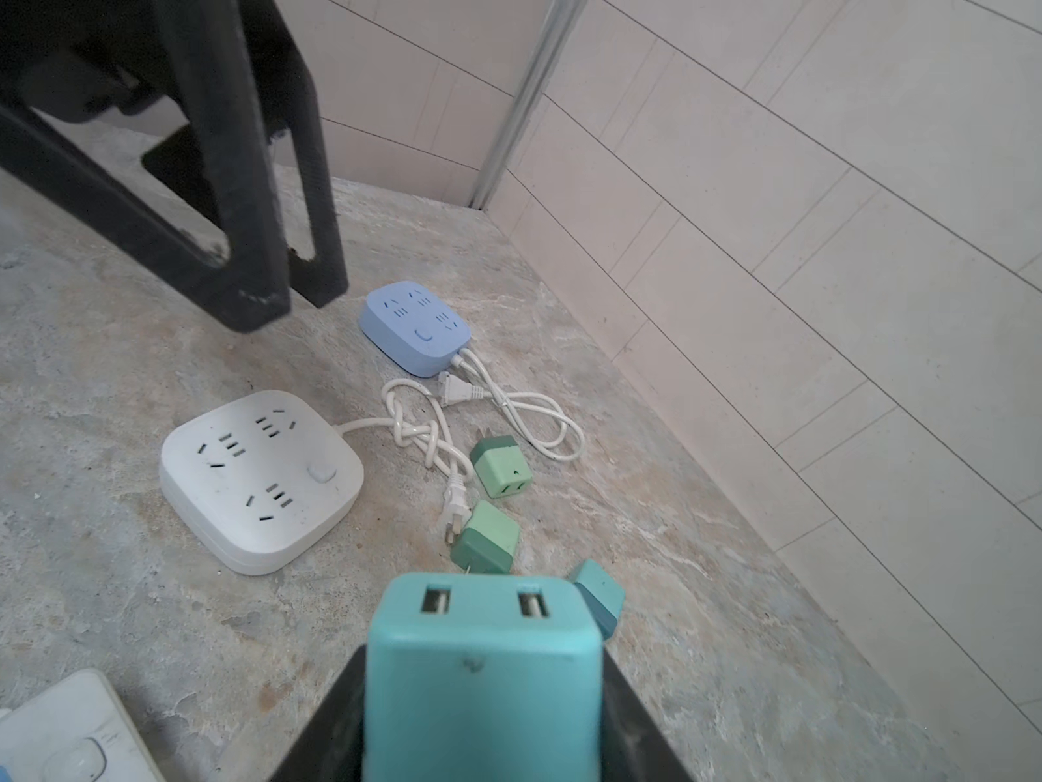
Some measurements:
Which is closer to the camera if you compare the blue square socket block @ (x=407, y=321) and the teal plug @ (x=485, y=650)?
teal plug
Tell me the distance between the blue square socket block @ (x=407, y=321) and the teal plug @ (x=485, y=650). (Unit: inches)
15
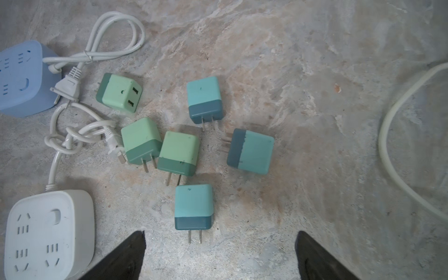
Tell me the distance between the blue square socket block @ (x=203, y=89) and the plug @ (x=193, y=199). (Unit: inches)
5
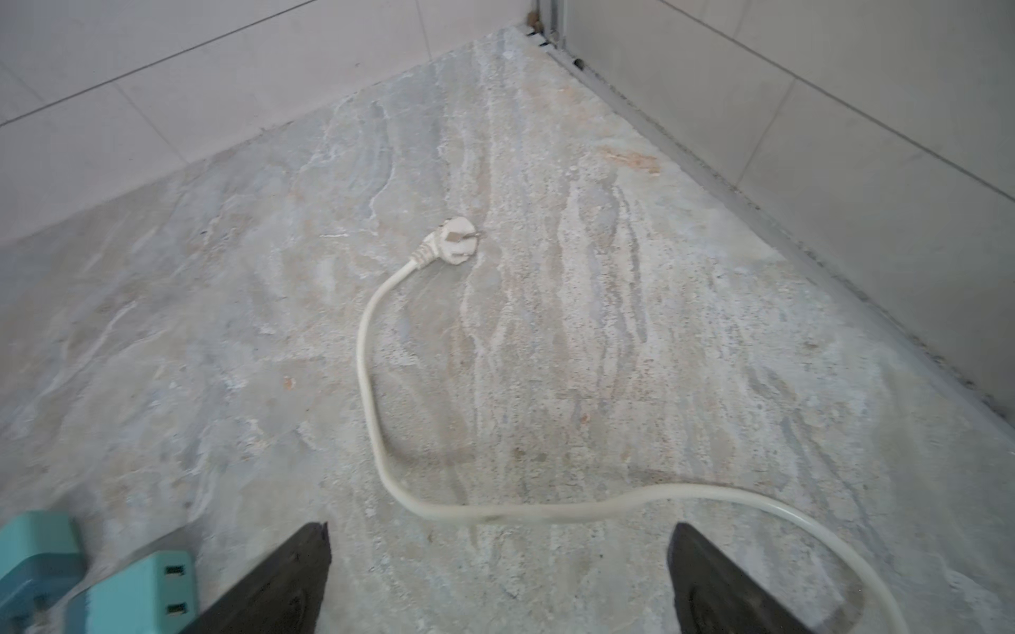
Tell me the distance between the teal plug @ (x=146, y=599) and the white corded plug @ (x=449, y=243). (Unit: inches)
10
